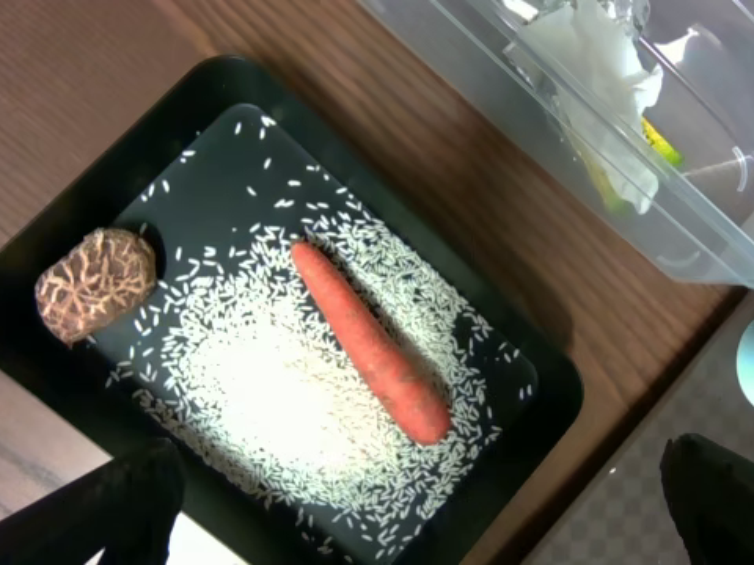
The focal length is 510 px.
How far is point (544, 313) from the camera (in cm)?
32.7
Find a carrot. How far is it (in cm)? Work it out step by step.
Position in the image: (401, 386)
Edge pixels: (295, 243), (440, 439)
Size in pixels = sqrt((440 - 295)**2 + (439 - 243)**2) = 244 px
Actual size ~ 13.5 cm
Distance = focal length * actual size / size in pixels = 510 * 13.5 / 244 = 28.2 cm
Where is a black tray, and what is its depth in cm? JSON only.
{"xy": [63, 375], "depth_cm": 26.5}
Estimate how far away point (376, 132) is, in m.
0.31
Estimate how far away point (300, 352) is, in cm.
29.4
